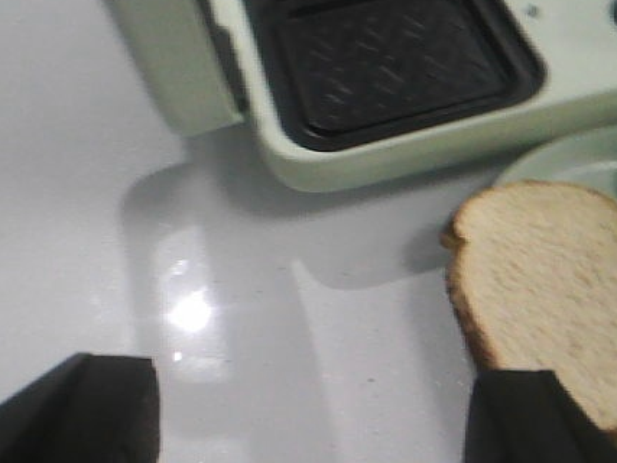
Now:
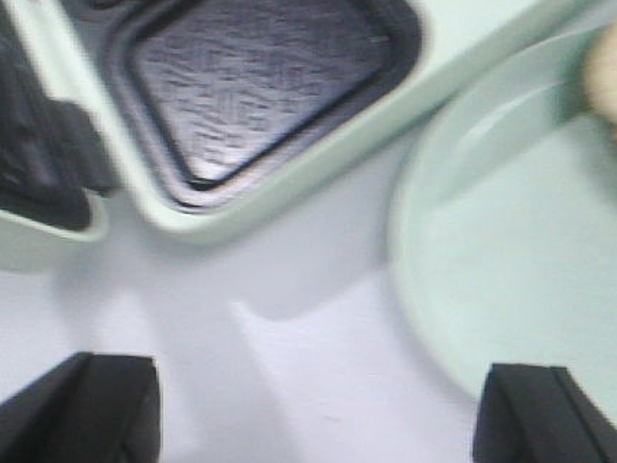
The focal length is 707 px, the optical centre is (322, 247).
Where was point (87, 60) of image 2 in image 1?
[239, 16]
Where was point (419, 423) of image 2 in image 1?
[448, 404]
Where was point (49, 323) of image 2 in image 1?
[107, 229]
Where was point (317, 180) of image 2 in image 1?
[412, 168]
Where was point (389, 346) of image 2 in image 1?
[433, 332]
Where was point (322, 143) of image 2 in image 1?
[438, 127]
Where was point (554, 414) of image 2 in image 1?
on the gripper
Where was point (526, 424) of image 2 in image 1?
on the gripper
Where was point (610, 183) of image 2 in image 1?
out of view
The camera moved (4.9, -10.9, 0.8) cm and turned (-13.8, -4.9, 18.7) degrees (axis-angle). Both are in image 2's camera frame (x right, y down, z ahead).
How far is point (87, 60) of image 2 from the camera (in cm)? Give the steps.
Same point in image 1: (239, 16)
Lens distortion: small
Corrected for the turn = (239, 16) rotated by (13.8, 4.9, -18.7) degrees = (187, -151)
Shift in y = -151 − 60 = -211 px
Pixels from centre = -151 − 247 = -398 px
Depth = (focal length × move down − pixels from centre × move ahead) ÷ shift = (707 × (-10.9) − (-398) × 0.8) ÷ (-211) = (-7706.3 − (-318.4)) ÷ (-211) = -7387.9 ÷ (-211) = 35.0 cm
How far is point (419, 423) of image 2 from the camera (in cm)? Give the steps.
Same point in image 1: (448, 404)
Lens distortion: small
Corrected for the turn = (448, 404) rotated by (13.8, 4.9, -18.7) degrees = (525, 177)
Shift in y = 177 − 423 = -246 px
Pixels from centre = 177 − 247 = -70 px
Depth = (focal length × move down − pixels from centre × move ahead) ÷ shift = (707 × (-10.9) − (-70) × 0.8) ÷ (-246) = (-7706.3 − (-56)) ÷ (-246) = -7650.3 ÷ (-246) = 31.1 cm
